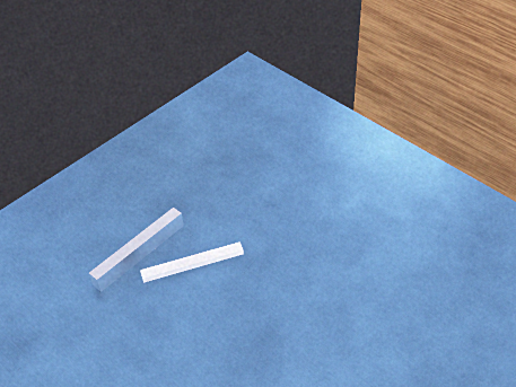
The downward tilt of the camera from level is 47 deg.
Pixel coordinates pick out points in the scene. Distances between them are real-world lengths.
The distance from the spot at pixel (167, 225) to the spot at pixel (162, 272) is 1.9 inches.
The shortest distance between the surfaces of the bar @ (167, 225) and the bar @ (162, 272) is 0.5 inches.
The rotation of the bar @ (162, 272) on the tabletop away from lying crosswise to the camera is 18 deg.
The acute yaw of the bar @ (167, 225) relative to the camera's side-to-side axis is 48 deg.
